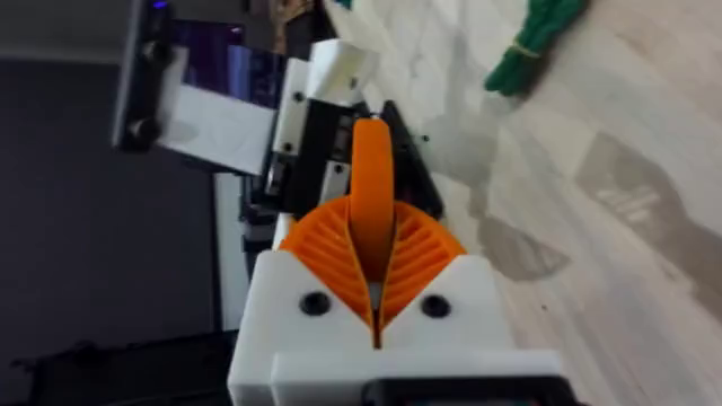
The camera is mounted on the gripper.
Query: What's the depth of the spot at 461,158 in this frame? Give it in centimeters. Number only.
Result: 43.6
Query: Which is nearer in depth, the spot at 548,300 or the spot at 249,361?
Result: spot at 249,361
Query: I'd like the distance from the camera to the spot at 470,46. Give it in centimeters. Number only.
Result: 41.4
